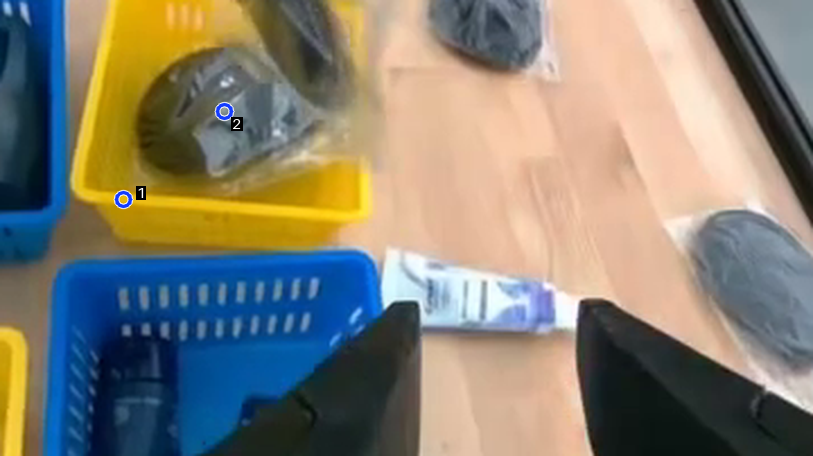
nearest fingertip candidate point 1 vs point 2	Point 1.
